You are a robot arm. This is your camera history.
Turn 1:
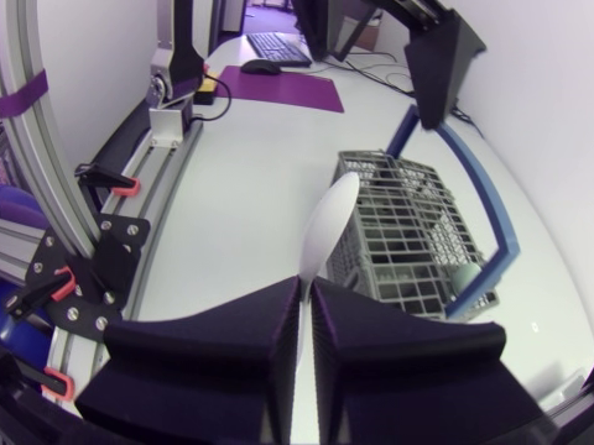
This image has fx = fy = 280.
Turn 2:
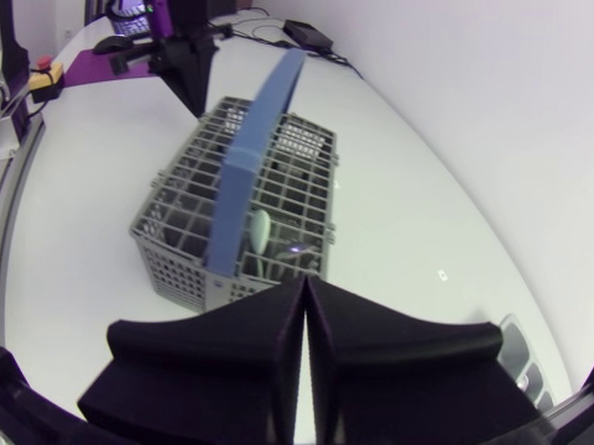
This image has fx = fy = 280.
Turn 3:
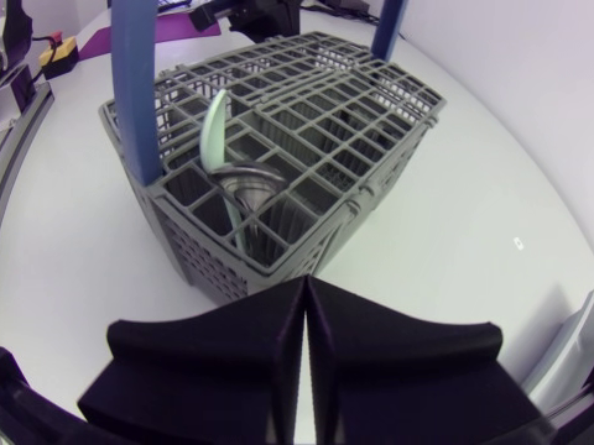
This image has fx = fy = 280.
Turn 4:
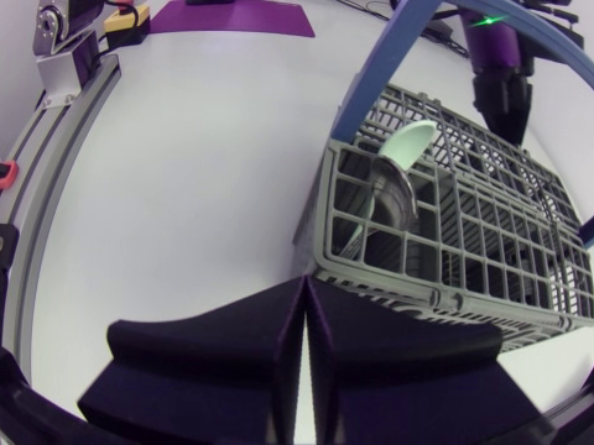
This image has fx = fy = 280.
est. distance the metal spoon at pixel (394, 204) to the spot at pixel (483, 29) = 16 centimetres
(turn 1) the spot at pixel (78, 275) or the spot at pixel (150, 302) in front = The spot at pixel (78, 275)
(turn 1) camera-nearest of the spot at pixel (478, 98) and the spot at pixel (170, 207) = The spot at pixel (170, 207)
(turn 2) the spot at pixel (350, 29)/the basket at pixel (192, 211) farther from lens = The spot at pixel (350, 29)
